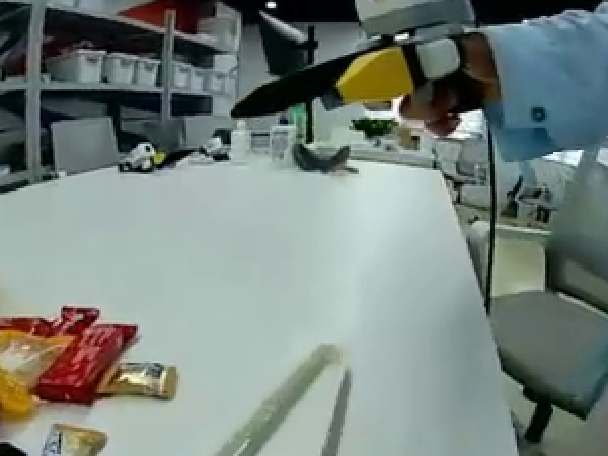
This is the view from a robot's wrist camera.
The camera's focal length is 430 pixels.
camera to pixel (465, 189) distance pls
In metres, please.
5.062 metres
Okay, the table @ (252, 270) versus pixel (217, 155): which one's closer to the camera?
The table @ (252, 270)
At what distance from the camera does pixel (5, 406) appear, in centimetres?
16.7 centimetres
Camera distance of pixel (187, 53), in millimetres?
4464 millimetres
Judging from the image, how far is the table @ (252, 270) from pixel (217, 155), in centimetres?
134.1 centimetres
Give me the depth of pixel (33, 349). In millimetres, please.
210 millimetres
